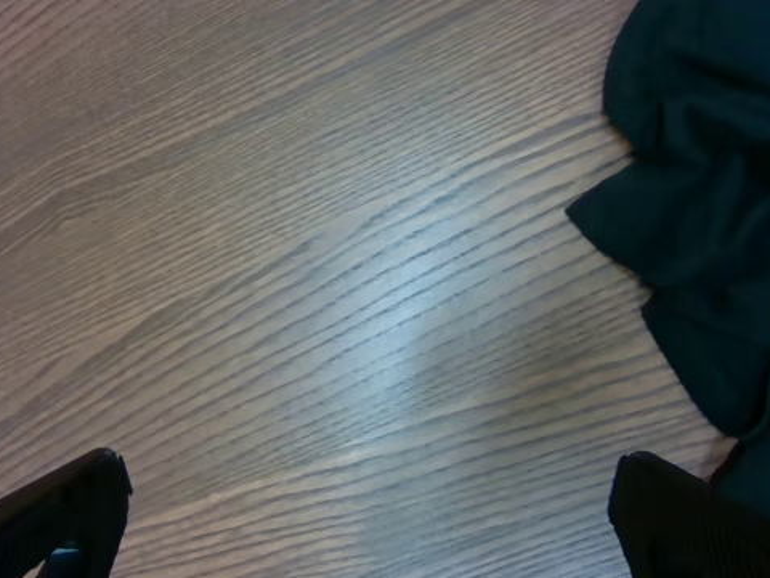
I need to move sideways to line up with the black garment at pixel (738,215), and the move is 174 mm right.
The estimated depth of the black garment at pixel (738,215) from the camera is 244 mm.
